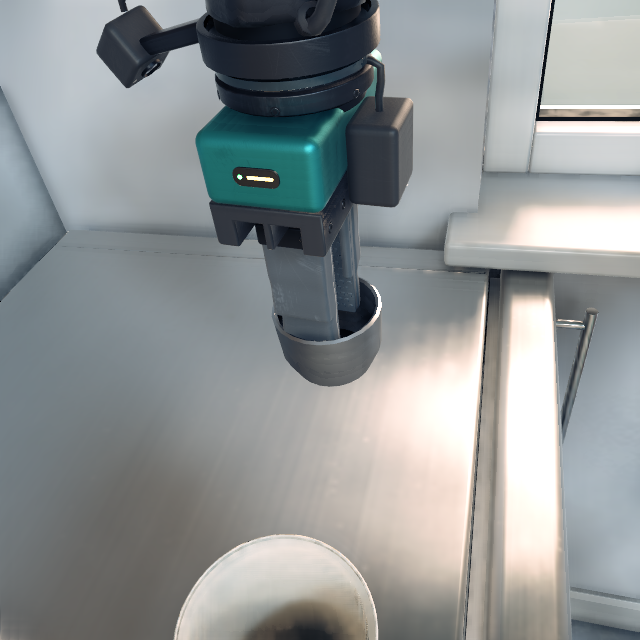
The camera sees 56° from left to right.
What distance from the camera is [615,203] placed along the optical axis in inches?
24.60

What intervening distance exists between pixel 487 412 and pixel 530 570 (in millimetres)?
140

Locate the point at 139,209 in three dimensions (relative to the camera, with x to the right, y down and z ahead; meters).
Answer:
(-0.224, -0.137, 0.749)

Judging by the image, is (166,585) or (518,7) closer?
(166,585)

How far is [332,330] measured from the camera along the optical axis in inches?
12.01

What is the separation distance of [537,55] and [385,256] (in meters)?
0.25

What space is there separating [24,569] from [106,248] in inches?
15.70

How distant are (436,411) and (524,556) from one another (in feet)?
0.42

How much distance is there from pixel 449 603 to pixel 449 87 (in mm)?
434

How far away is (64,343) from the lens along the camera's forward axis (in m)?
0.60

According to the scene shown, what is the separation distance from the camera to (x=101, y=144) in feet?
2.29

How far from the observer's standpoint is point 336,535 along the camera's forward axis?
41.5 centimetres

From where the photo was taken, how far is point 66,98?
668mm

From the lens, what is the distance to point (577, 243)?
1.907ft

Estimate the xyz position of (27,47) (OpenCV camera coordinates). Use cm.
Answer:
(-30.9, -28.7, 63.7)

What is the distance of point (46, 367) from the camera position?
0.57 metres

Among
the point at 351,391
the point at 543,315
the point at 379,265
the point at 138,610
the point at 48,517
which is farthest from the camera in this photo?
the point at 379,265

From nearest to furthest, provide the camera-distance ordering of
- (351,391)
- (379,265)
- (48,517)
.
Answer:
1. (48,517)
2. (351,391)
3. (379,265)

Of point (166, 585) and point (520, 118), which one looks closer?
point (166, 585)

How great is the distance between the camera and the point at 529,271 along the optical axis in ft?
2.00

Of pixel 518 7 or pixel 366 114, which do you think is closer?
pixel 366 114

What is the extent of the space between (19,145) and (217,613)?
623mm

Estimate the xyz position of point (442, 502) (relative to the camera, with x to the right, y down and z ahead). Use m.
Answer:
(0.086, 0.128, 0.425)
